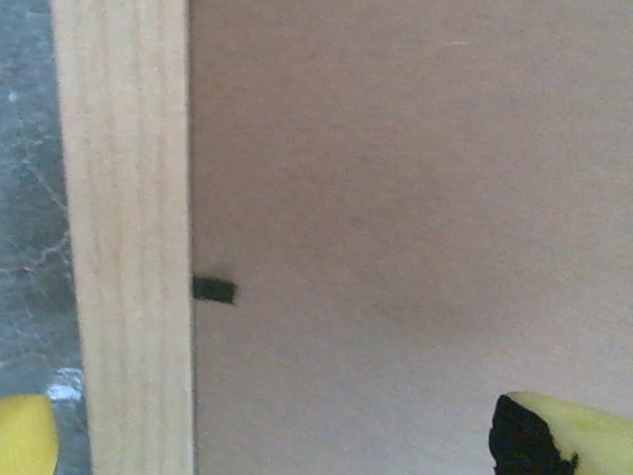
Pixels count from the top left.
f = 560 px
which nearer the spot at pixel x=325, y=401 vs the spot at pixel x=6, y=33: the spot at pixel x=6, y=33
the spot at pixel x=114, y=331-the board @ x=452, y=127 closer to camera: the spot at pixel x=114, y=331
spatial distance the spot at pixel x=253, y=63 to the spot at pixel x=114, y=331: 5.2 cm
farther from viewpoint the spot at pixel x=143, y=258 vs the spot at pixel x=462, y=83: the spot at pixel x=462, y=83
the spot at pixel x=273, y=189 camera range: 10.7 cm
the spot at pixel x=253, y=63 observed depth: 9.8 cm
